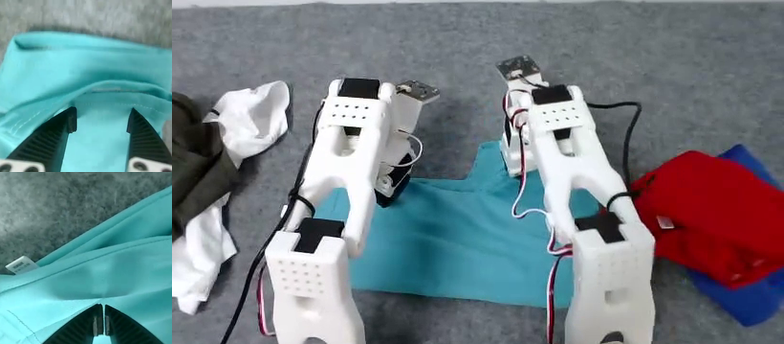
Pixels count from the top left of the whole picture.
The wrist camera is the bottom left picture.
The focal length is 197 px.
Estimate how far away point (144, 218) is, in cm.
10.9
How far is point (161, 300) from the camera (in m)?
0.148
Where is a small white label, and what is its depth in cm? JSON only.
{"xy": [21, 265], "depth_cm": 12.6}
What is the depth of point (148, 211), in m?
0.108
